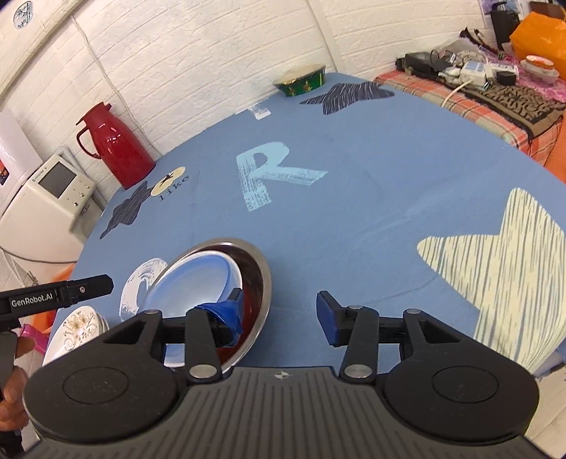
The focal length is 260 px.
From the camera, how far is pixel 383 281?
0.653 feet

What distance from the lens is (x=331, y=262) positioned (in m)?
0.23

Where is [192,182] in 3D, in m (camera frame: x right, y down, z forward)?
(-0.183, -0.096, 0.503)

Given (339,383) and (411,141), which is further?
(411,141)

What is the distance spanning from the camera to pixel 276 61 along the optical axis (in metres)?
0.70

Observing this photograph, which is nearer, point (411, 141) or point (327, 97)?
point (411, 141)

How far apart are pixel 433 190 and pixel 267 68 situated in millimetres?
694

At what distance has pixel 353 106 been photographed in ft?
1.50

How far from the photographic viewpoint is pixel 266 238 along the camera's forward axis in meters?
0.29

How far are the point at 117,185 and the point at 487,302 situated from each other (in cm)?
104.7

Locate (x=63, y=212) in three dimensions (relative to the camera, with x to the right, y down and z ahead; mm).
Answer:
(-669, -55, 595)

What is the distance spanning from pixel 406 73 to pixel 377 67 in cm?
11.0

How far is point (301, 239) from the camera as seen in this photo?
269 mm

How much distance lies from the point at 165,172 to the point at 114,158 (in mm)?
203

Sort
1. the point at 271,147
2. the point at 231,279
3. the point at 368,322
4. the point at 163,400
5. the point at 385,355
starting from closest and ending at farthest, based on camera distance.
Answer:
1. the point at 163,400
2. the point at 368,322
3. the point at 385,355
4. the point at 231,279
5. the point at 271,147

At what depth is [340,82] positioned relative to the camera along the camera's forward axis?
61.3cm

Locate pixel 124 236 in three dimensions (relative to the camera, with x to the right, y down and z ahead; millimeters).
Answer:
(-329, 11, 478)

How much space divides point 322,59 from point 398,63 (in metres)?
0.29

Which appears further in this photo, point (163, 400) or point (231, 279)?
point (231, 279)

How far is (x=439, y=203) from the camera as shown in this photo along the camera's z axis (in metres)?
0.23

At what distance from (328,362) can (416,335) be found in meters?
0.12

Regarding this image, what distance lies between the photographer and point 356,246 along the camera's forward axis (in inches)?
9.25

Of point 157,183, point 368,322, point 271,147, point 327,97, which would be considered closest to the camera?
point 368,322
